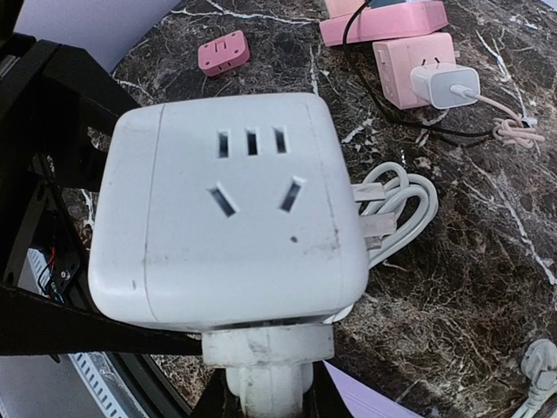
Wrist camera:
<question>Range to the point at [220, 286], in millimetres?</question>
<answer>51</answer>
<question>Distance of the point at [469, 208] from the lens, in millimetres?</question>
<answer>223</answer>
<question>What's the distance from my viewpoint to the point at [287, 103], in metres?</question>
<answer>0.070</answer>
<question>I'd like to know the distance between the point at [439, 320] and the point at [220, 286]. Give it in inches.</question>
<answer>9.1</answer>
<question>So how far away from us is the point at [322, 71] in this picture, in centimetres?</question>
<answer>30.2</answer>
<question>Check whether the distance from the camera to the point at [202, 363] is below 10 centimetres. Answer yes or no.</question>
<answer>no</answer>
